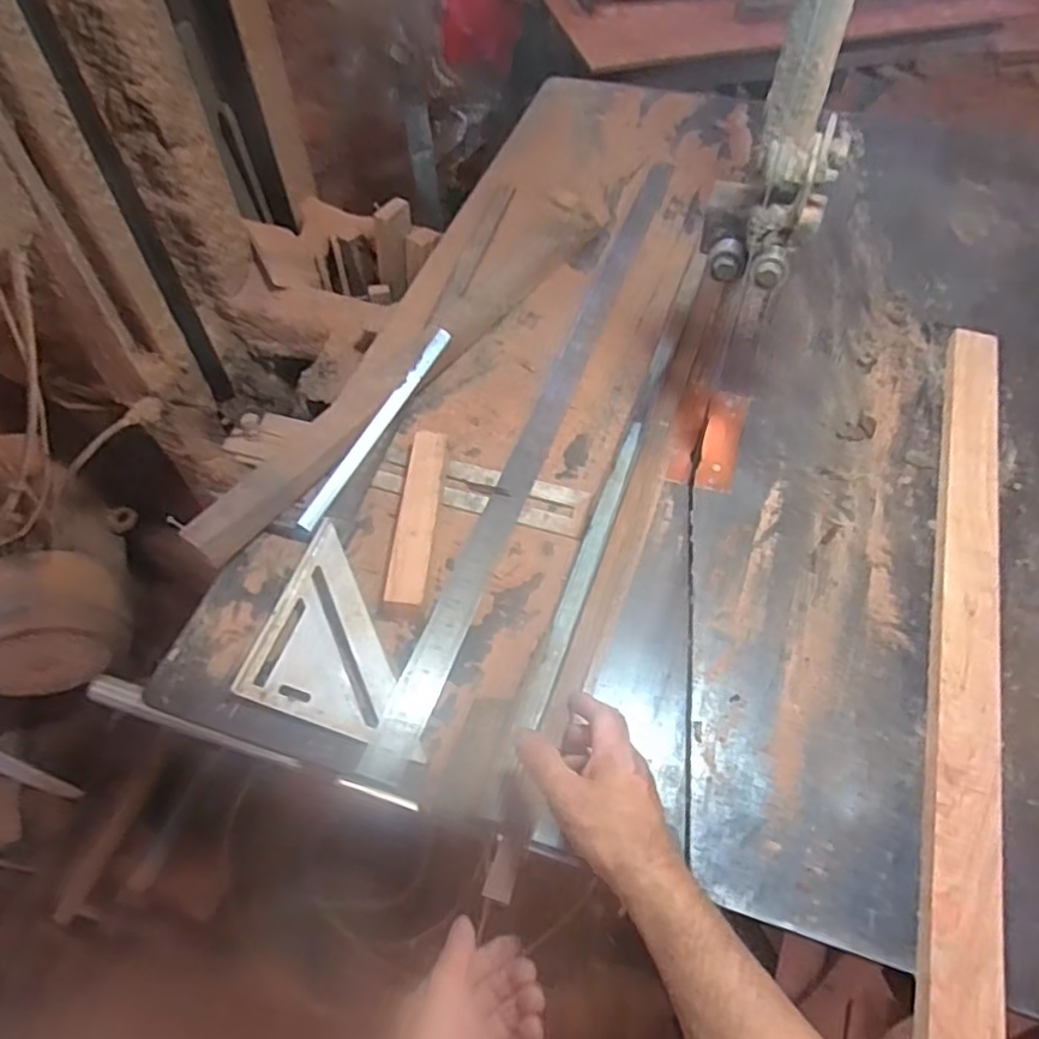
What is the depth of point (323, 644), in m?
0.651
